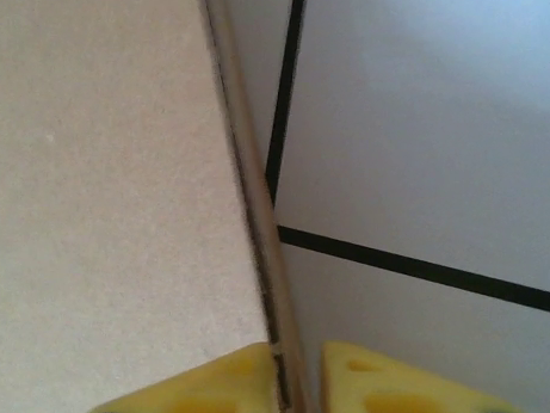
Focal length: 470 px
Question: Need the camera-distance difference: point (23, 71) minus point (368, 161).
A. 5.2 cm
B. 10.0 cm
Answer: A

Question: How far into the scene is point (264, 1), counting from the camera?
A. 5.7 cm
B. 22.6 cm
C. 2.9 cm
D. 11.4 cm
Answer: D

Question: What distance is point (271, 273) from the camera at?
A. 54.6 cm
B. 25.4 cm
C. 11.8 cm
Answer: C

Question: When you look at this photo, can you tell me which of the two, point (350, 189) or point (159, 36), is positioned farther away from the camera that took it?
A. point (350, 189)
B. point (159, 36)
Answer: B

